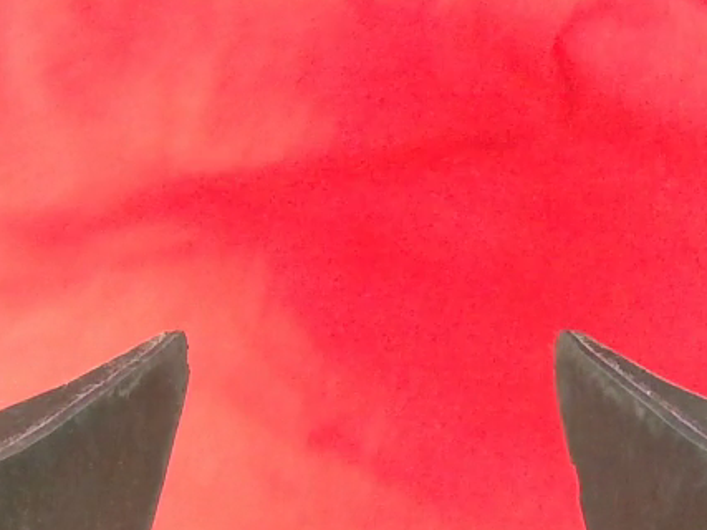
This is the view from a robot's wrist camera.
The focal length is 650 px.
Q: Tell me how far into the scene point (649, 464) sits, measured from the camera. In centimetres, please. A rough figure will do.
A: Roughly 10 centimetres.
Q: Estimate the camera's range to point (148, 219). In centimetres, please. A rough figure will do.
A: Roughly 25 centimetres.
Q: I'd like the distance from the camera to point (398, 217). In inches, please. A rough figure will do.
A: Roughly 9 inches.
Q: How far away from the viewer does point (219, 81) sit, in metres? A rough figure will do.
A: Roughly 0.23 metres.
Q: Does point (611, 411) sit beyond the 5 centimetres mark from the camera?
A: Yep.
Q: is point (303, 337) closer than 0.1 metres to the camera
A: Nope.
